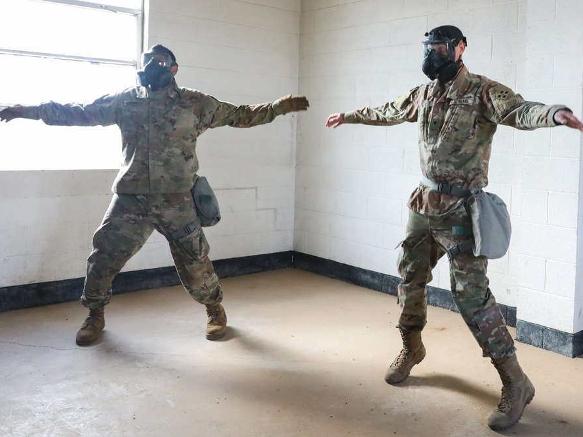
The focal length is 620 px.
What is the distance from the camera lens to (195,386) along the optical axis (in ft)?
11.0

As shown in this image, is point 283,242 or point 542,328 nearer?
point 542,328

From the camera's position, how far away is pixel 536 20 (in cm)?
392

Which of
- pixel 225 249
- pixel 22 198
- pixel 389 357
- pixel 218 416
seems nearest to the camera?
pixel 218 416

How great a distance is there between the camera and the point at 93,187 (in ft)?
16.1

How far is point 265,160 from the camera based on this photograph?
6.00 meters

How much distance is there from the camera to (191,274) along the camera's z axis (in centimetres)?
398

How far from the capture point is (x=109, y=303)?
4893mm

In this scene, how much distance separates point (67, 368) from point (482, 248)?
2.38 m

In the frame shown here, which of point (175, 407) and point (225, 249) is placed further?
point (225, 249)

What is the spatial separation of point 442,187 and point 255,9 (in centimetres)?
338

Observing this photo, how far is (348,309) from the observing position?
4.90 metres

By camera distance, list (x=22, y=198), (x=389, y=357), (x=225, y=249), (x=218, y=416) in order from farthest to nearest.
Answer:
(x=225, y=249), (x=22, y=198), (x=389, y=357), (x=218, y=416)

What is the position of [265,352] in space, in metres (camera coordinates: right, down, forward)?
(-0.17, 0.85, 3.91)

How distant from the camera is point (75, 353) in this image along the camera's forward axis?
12.4 ft

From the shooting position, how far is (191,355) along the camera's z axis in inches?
150

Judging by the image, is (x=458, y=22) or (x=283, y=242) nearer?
(x=458, y=22)

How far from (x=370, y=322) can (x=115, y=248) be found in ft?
6.27

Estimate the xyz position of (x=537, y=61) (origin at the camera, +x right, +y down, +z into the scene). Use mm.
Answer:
(1556, -992, 3935)

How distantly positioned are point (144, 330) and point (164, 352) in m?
0.47

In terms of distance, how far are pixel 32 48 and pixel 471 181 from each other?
11.2ft

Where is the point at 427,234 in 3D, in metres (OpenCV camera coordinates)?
(0.70, 0.08, 3.20)

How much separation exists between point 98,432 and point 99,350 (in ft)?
3.61
